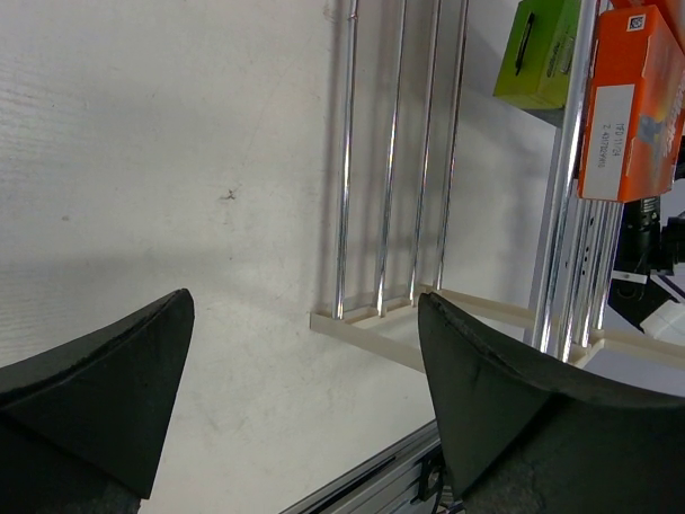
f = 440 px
Q1. I need the distance from the fingertips to the shelf bar seen at (345, 173).
A1. The gap between the jaw tips and the shelf bar seen at (345, 173) is about 242 millimetres.

Q2. The orange box seen at (635, 116): left or right of the hand?
A2. The side of the gripper that the orange box seen at (635, 116) is on is the right.

Q3. From the tips of the fingers, how far forward along the approach axis is the orange box seen at (635, 116)?
A3. Along the tool axis, the orange box seen at (635, 116) sits beyond the tool tip by 116 millimetres.

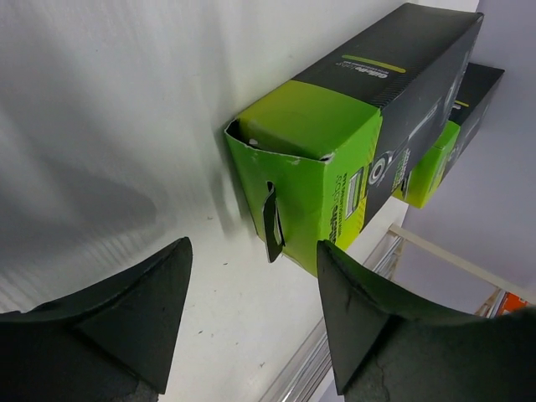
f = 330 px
Q4. I need the distance from the fingertips to the box seen at (324, 148).
A4. The gap between the jaw tips and the box seen at (324, 148) is about 51 millimetres.

